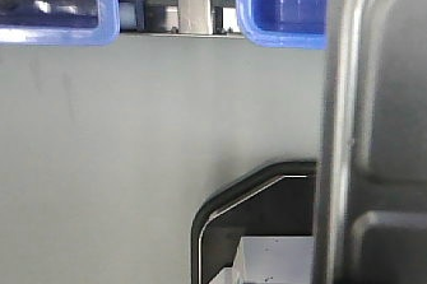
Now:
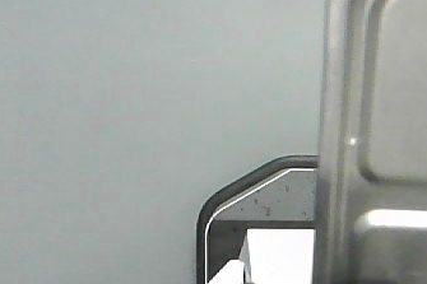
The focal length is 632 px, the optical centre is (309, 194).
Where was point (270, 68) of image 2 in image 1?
[261, 77]
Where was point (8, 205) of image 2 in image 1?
[1, 214]
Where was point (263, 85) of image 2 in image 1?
[253, 94]
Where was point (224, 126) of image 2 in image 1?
[216, 134]
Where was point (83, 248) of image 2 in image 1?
[76, 256]
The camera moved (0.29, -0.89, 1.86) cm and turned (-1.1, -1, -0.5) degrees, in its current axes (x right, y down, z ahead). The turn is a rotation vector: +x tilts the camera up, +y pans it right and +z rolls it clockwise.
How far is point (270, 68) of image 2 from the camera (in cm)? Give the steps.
In image 1: (261, 77)
Lens distortion: small
Corrected for the turn = (261, 77) rotated by (1.1, 1, 0.5) degrees = (273, 64)
Shift in y = 64 - 68 = -4 px, too small to triangulate
Depth by eye: about 94.4 cm
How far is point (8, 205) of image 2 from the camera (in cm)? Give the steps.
In image 1: (1, 214)
Lens distortion: small
Corrected for the turn = (1, 214) rotated by (1.1, 1, 0.5) degrees = (15, 199)
Shift in x = 15 - 8 = 7 px, too small to triangulate
Depth by eye: about 98.3 cm
